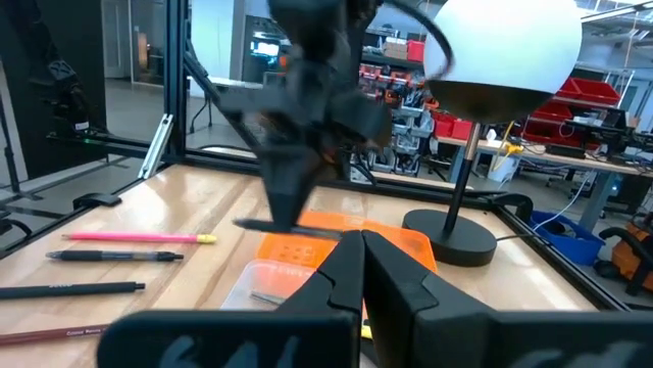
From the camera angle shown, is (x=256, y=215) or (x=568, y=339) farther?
(x=256, y=215)

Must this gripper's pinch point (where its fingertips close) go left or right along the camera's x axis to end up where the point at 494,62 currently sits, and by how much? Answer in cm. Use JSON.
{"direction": "right", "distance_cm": 18.4}

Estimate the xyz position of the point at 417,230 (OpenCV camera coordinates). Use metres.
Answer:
(0.134, 0.069, 0.505)

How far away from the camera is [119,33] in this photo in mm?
4469

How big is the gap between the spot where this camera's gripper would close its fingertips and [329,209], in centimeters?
48.5

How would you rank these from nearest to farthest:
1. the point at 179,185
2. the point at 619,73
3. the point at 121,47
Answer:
the point at 179,185
the point at 619,73
the point at 121,47

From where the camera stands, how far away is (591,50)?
13.007ft

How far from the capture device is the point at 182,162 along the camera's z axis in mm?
707

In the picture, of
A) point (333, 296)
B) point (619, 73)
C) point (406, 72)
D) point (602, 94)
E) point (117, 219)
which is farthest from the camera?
point (619, 73)

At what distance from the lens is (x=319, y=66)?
29.6cm

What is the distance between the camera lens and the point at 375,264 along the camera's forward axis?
0.08 m

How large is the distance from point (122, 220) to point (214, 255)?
0.505ft

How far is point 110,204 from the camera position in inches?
19.12

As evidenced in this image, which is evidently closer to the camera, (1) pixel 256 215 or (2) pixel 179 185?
(1) pixel 256 215

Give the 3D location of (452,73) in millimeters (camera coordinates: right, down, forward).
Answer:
(154, -140, 415)

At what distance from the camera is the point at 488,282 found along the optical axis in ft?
1.45

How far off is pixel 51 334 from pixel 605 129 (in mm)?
3691

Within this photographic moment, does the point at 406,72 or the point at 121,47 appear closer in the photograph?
the point at 406,72

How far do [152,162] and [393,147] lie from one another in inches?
65.95

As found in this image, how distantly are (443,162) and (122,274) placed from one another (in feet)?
9.31

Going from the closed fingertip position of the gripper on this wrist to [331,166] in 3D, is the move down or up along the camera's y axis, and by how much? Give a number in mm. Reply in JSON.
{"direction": "up", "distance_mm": 37}

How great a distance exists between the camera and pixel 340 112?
0.29 metres

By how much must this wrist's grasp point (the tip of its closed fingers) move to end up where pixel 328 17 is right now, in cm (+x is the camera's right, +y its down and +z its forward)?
(-1.1, -15.2, 15.6)

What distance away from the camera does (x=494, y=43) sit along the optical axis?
386 millimetres

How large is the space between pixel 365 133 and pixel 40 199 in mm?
2530

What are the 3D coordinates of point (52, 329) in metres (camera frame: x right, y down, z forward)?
(-0.230, 0.120, 0.275)

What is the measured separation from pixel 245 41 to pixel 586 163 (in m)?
4.00
